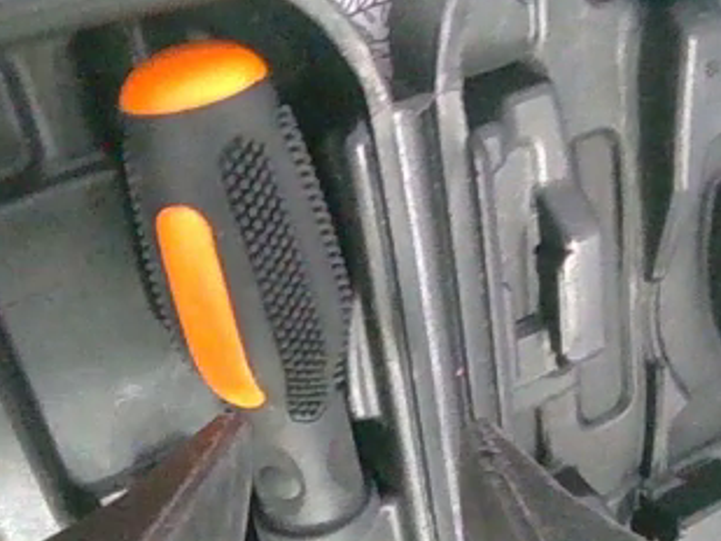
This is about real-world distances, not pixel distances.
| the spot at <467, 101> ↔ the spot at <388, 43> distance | 19 millimetres |
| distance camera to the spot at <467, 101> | 167 millimetres |
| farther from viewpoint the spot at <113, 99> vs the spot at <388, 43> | The spot at <388, 43> |
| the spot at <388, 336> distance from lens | 165 millimetres |
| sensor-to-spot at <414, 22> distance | 152 millimetres |
